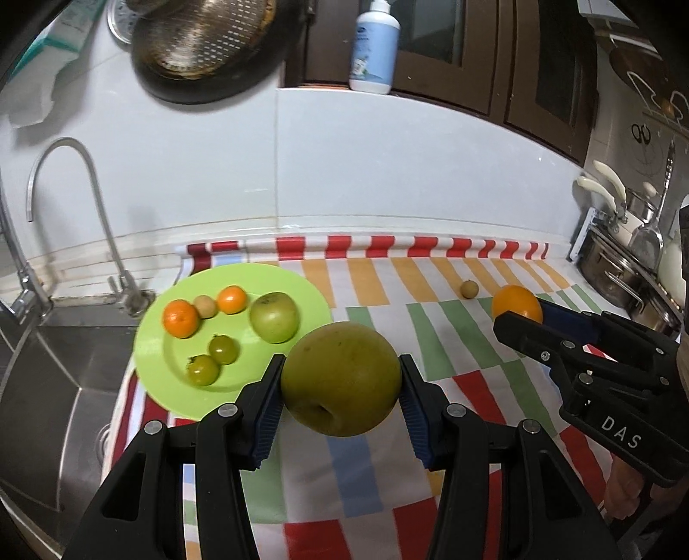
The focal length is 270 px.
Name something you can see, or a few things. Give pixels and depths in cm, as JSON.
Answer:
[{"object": "big round yellow-green apple", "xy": [342, 379], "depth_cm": 8.8}]

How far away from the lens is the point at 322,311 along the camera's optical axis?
0.944 feet

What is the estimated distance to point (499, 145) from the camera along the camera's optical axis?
341 millimetres

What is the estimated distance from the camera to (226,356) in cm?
22.7

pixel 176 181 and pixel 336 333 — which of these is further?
pixel 176 181

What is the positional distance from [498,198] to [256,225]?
16.88 inches

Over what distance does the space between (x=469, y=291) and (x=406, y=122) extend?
0.841 ft

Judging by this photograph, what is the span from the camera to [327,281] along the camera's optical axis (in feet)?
1.179

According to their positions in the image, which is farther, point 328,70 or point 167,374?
point 328,70

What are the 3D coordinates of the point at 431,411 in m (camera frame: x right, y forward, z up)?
(0.030, 0.079, -0.040)

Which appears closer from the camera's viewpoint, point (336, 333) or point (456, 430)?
point (456, 430)

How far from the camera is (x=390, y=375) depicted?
0.097 m

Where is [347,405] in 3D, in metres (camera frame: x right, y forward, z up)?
(0.002, 0.087, -0.040)

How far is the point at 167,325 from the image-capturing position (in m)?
0.233

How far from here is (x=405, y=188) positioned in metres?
0.377

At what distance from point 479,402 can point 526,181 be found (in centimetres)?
42.8

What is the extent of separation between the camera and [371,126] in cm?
30.7

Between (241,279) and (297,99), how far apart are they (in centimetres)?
24.8
